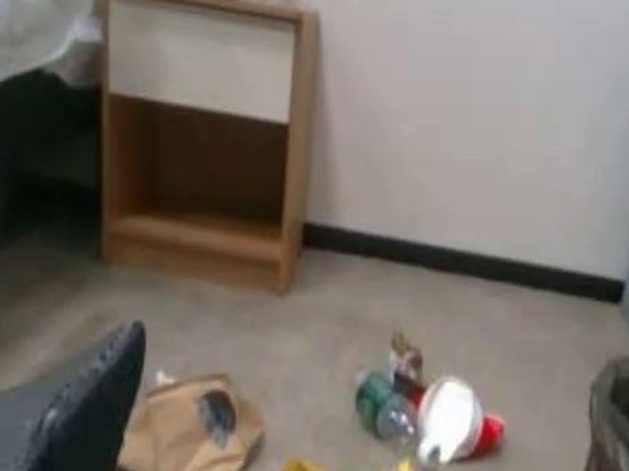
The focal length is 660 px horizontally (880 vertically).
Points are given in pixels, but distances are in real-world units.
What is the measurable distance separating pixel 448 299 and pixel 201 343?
609 millimetres

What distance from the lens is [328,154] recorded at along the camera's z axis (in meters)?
1.636

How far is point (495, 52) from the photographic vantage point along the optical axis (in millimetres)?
1546

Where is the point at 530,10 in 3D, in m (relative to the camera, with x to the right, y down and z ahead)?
(0.488, -0.376, 1.518)

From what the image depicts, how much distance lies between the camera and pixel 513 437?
3.358 feet

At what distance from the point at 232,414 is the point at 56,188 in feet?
3.270

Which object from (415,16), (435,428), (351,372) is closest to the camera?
(435,428)

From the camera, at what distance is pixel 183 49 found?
1.290 m

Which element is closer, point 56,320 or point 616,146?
point 56,320

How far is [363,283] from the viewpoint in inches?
59.21

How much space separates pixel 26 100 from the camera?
1182 mm

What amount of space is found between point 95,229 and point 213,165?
292 mm

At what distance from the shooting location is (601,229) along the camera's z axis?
1616 millimetres

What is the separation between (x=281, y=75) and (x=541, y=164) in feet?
2.252

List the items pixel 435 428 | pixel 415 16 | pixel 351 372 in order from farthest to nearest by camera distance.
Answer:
pixel 415 16 > pixel 351 372 > pixel 435 428

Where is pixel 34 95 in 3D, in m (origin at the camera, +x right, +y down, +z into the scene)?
(-0.485, -0.180, 1.202)

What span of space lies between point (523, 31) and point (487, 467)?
2.856 feet

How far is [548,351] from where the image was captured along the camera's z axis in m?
1.334

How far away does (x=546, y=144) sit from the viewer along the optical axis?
1.580m

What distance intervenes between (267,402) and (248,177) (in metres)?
0.649

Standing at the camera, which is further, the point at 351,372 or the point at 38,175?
the point at 38,175

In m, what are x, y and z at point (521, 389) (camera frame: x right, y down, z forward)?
(0.376, 0.209, 1.171)

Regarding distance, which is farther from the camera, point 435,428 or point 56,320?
point 56,320
